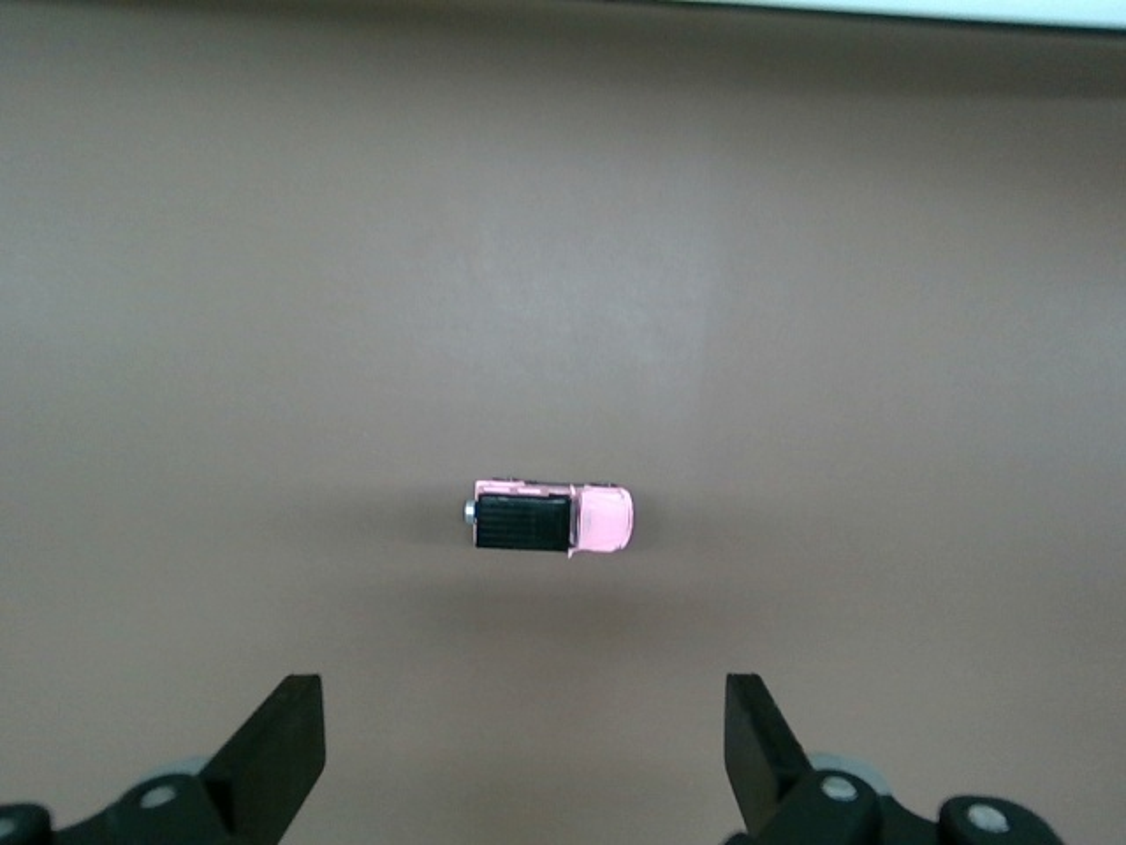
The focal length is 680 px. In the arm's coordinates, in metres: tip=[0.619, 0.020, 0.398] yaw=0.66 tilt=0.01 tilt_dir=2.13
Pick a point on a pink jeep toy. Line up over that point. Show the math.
Pink jeep toy: pixel (551, 521)
Going straight down, the gripper lands at: (556, 469)
Offset right in the image ≈ -0.003 m
Offset up in the image ≈ -0.032 m
Image right, in the arm's axes = (cos(yaw), sin(yaw)) = (cos(0.66), sin(0.66)) = (0.790, 0.613)
Image up, in the arm's axes = (-sin(yaw), cos(yaw)) = (-0.613, 0.790)
Move = offset right × image right + offset up × image up = -0.003 × (0.790, 0.613) + (-0.032) × (-0.613, 0.790) = (0.017, -0.027) m
Target = tip + move = (0.619, 0.020) + (0.017, -0.027) = (0.636, -0.007) m
Length of the move = √(0.017² + (-0.027)²) = 0.032 m
Already lined up (within 0.02 m)? 0.032 ≥ 0.02, so no
